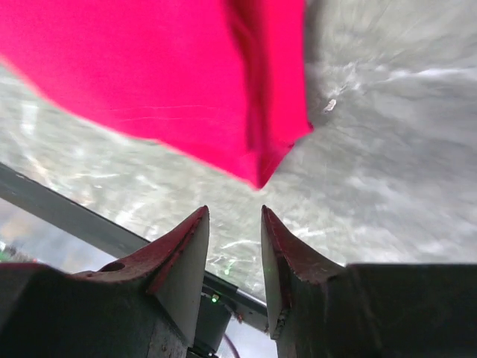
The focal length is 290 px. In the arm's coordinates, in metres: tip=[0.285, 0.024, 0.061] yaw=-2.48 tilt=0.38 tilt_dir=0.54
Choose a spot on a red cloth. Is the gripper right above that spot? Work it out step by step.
Red cloth: at (201, 77)
Where the gripper would land: (255, 172)
Offset right in the image ≈ -0.030 m
Offset up in the image ≈ 0.051 m
Image right, in the arm's axes = (cos(yaw), sin(yaw)) = (cos(-2.48), sin(-2.48)) = (-0.789, -0.614)
Image up, in the arm's axes = (-sin(yaw), cos(yaw)) = (0.614, -0.789)
Move = offset right * image right + offset up * image up = -0.030 * (-0.789, -0.614) + 0.051 * (0.614, -0.789) = (0.055, -0.022) m
Goal = tip + move = (0.285, 0.024) + (0.055, -0.022) = (0.340, 0.002) m
Length of the move = sqrt(0.055^2 + (-0.022)^2) = 0.059 m
Lined up (within 0.02 m)? 0.059 >= 0.02, so no
